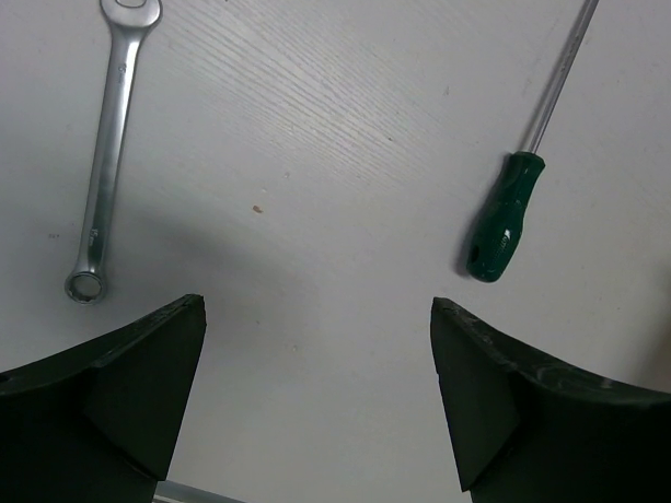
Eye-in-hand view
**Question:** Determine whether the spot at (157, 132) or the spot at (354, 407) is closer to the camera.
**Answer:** spot at (157, 132)

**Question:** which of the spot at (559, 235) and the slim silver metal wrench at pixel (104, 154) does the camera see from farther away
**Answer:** spot at (559, 235)

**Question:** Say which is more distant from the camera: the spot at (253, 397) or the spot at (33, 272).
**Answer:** spot at (253, 397)

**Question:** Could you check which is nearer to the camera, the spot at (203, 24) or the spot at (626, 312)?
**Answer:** spot at (203, 24)

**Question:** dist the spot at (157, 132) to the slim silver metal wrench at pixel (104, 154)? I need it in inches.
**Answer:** 1.2

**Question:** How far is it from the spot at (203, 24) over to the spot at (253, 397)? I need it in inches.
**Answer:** 9.7

